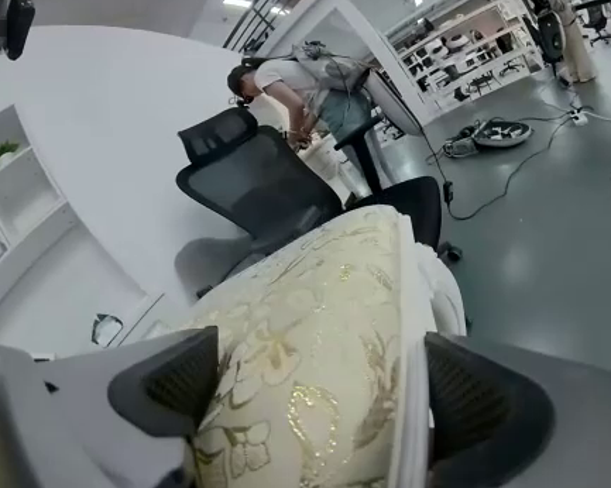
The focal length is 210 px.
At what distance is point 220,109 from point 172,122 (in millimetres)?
437

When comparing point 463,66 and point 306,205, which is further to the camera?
point 463,66

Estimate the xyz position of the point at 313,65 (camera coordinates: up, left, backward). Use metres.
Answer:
(0.841, -0.028, -0.816)

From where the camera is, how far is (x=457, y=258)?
0.82 meters

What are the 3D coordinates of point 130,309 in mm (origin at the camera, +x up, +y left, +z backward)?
(-309, 814, -824)

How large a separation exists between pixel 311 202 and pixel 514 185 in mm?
1144

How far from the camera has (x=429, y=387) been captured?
0.07 m

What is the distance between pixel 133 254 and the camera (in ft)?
2.98

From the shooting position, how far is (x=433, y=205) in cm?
57.2

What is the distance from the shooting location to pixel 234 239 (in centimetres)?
119.8

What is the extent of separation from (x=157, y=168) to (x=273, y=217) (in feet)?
2.85

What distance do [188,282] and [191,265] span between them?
9.1 centimetres

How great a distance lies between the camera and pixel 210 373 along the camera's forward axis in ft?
0.27

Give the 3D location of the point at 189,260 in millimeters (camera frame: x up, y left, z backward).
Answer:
(-90, 622, -1075)

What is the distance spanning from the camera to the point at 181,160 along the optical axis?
46.22 inches

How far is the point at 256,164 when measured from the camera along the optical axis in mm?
824

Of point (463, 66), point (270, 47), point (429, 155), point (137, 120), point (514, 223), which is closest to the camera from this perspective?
point (514, 223)

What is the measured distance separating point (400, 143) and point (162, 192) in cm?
298.9

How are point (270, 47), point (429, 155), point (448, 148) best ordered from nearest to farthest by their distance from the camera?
1. point (448, 148)
2. point (429, 155)
3. point (270, 47)

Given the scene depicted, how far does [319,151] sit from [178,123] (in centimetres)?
98.8

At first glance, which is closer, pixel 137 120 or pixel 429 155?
pixel 137 120

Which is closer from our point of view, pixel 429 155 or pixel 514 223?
pixel 514 223

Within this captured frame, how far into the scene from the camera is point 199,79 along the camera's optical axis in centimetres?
135.4
